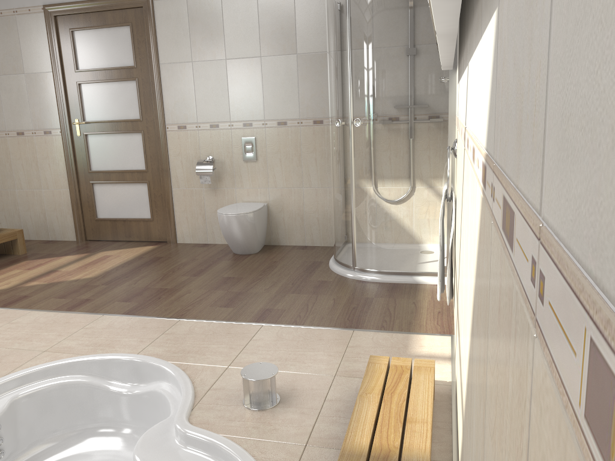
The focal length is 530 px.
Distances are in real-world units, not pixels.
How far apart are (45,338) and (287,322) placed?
130 cm

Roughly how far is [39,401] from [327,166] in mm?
2710

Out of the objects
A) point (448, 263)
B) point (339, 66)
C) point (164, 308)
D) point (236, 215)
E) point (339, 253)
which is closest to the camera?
point (448, 263)

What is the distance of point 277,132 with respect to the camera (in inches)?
173

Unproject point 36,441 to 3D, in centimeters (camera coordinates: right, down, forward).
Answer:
(-125, 97, 245)

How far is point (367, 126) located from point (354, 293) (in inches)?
41.6

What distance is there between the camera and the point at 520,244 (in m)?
0.36

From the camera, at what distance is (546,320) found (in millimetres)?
262

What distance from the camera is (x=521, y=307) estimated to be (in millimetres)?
349

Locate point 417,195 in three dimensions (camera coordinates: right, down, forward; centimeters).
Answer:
(69, -22, 337)

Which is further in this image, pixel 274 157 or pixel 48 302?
pixel 274 157

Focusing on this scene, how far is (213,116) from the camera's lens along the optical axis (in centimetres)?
451

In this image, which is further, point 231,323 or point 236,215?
point 236,215

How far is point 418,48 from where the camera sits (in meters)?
3.18

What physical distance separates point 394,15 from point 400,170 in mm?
926

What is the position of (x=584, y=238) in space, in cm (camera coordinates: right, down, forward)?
(10, 0, 19)

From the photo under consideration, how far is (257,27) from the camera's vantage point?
4.25 m

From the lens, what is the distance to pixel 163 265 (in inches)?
164

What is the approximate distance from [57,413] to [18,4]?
3899mm

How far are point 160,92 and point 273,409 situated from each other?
131 inches

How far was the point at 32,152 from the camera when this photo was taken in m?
5.04

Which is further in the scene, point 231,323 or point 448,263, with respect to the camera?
point 231,323

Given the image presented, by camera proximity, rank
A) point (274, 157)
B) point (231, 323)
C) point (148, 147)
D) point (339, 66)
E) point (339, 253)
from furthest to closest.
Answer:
point (148, 147)
point (274, 157)
point (339, 253)
point (339, 66)
point (231, 323)
